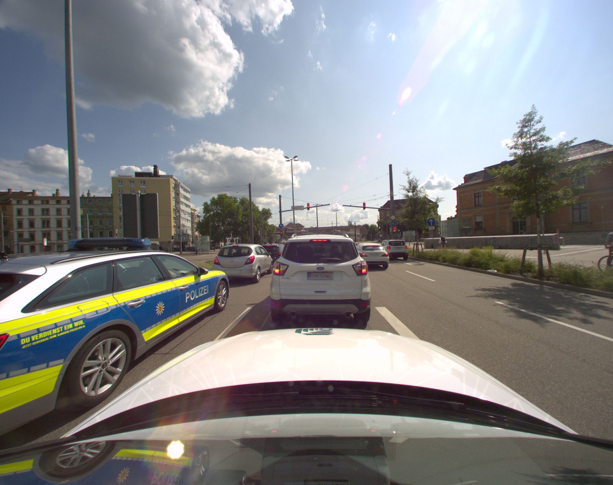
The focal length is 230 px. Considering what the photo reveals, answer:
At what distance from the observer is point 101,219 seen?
67.3m

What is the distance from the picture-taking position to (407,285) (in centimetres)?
787

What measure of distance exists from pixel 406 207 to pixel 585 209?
3414 centimetres

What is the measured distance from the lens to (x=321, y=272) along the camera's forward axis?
12.2 feet

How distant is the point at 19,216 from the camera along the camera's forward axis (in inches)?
2490

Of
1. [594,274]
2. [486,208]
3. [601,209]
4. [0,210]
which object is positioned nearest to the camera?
[594,274]

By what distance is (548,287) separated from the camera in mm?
7135

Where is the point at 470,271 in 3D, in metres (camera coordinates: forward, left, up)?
(11.05, -7.71, -1.42)

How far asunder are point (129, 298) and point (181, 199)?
286 feet

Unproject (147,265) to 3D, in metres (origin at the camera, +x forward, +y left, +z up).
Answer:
(3.39, 2.42, -0.35)

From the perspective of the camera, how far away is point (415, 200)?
65.5 feet

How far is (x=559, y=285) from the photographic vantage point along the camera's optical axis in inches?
279

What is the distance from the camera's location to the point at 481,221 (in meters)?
42.0

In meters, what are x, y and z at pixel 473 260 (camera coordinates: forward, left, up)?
(11.64, -8.27, -0.96)

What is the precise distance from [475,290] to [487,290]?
1.44ft

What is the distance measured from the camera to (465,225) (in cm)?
3639

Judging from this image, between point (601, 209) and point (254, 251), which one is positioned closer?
point (254, 251)

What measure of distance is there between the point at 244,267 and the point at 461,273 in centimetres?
951

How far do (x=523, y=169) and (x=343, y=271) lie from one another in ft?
32.9

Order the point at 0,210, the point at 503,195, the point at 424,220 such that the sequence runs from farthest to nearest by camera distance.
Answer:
the point at 0,210 > the point at 424,220 > the point at 503,195

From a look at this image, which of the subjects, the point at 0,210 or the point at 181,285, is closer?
the point at 181,285

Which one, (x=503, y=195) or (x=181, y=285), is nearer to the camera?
(x=181, y=285)

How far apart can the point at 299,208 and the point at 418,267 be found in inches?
693
